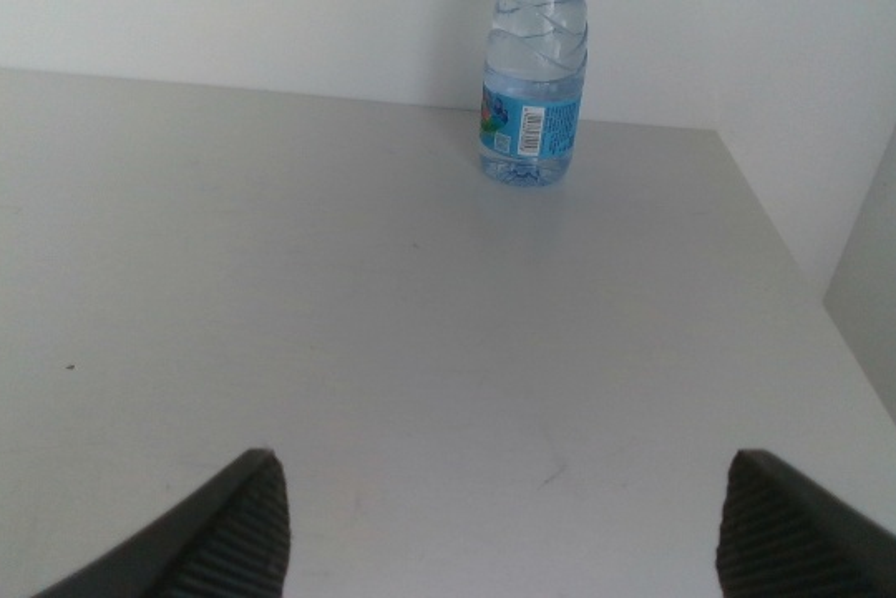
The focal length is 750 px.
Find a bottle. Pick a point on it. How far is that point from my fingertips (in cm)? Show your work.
Where the fingertips would meet: pixel (510, 497), depth: about 11.9 cm
Bottle: pixel (531, 100), depth: about 47.9 cm
Ahead = object depth - fingertip depth = 47.9 - 11.9 = 36.0 cm
Right of the fingertips: about 3.4 cm
Down from the fingertips: about -15.7 cm
Total distance = sqrt(ahead^2 + right^2 + down^2) = sqrt(36.0^2 + 3.4^2 + (-15.7)^2) = 39.4 cm
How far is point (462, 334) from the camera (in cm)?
38.9
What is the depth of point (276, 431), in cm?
32.3
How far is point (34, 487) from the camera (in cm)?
28.9
